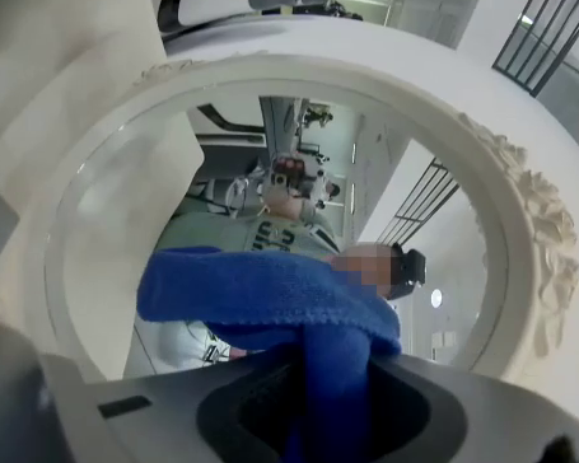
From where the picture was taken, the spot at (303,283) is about 9.1 centimeters away.
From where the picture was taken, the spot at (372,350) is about 8.0 centimeters away.
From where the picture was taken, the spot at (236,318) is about 8.1 centimeters away.
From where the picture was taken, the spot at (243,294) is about 8.8 centimeters away.
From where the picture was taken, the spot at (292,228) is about 68.6 centimeters away.
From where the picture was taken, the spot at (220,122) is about 84.5 centimeters away.
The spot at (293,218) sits 71.9 centimeters from the camera.
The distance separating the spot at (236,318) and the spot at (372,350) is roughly 6.9 centimeters.
